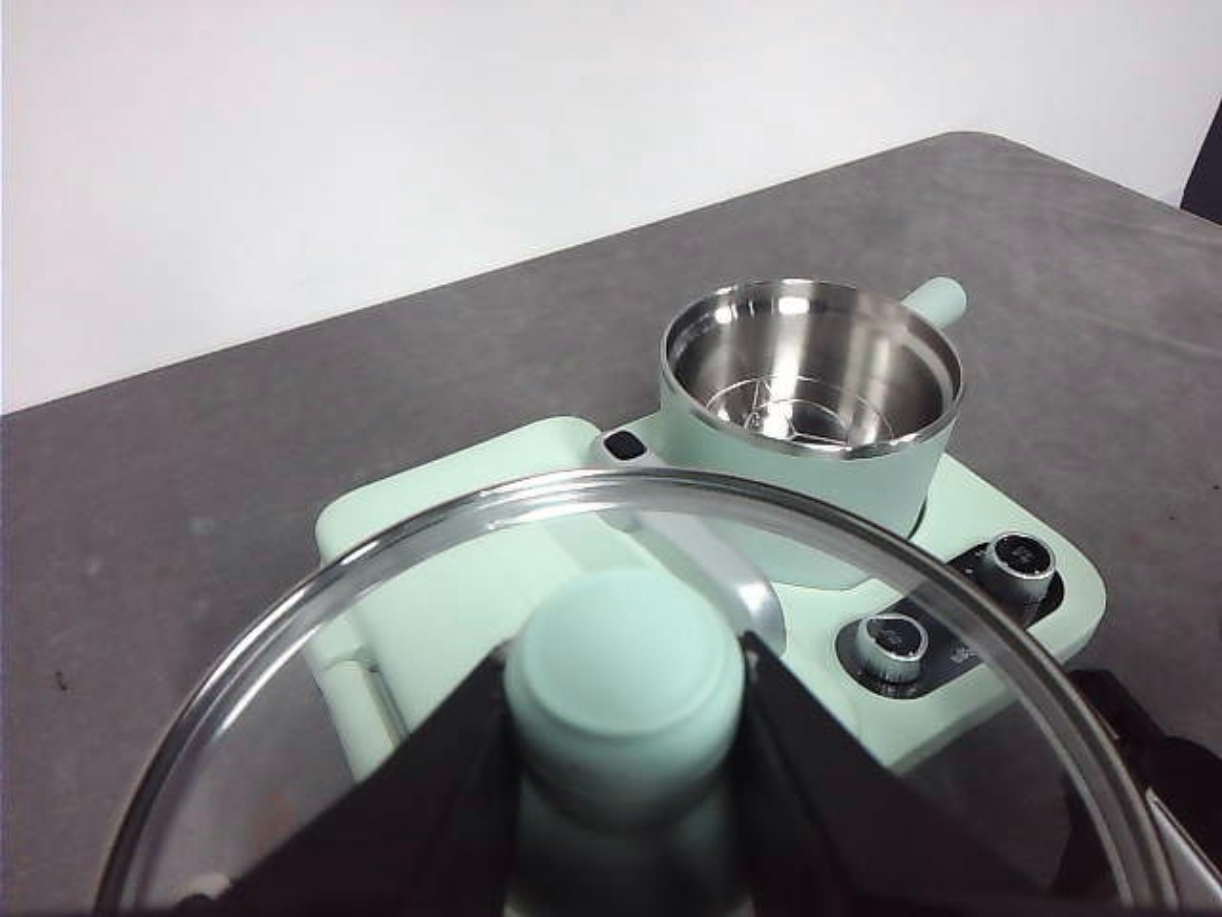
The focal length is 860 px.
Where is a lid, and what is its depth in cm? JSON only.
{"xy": [631, 507], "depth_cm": 20.1}
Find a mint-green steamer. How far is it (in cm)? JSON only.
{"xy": [810, 383], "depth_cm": 51.9}
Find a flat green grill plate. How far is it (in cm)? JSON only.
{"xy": [478, 610], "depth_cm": 27.4}
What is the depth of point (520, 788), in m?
0.111
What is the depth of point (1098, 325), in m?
0.737
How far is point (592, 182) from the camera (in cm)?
81.6
